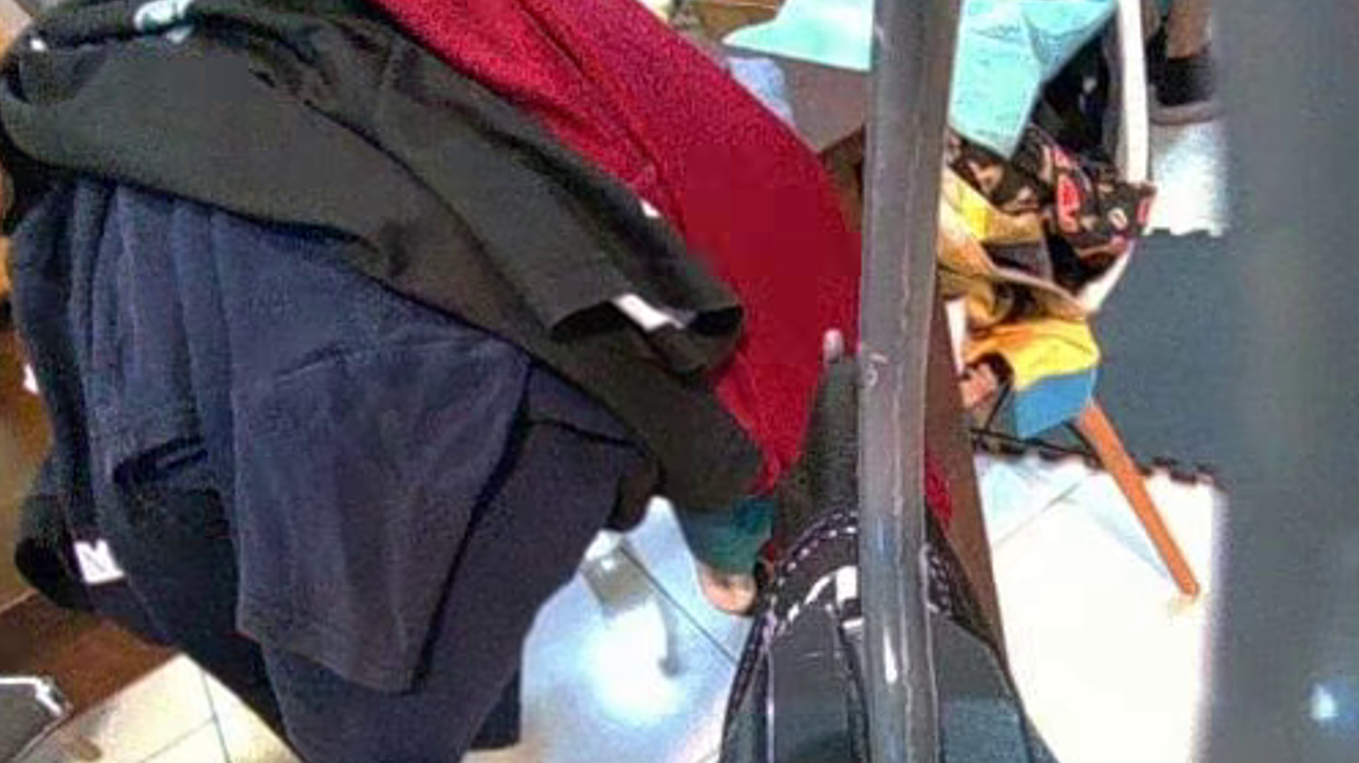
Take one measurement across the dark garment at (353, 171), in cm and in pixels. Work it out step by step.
Actual size ≈ 32.8 cm
Endpoints: (32, 30), (734, 338)
Size in the image = √((734 - 32)² + (338 - 30)²) = 767 px
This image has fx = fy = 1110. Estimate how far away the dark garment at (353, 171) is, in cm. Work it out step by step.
Distance = focal length × actual size / size in the image = 1110 × 32.8 / 767 = 47.5 cm
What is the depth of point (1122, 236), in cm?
84.4
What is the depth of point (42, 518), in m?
0.454
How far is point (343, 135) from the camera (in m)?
0.450
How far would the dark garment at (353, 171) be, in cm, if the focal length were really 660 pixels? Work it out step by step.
Distance = focal length × actual size / size in the image = 660 × 32.8 / 767 = 28.2 cm
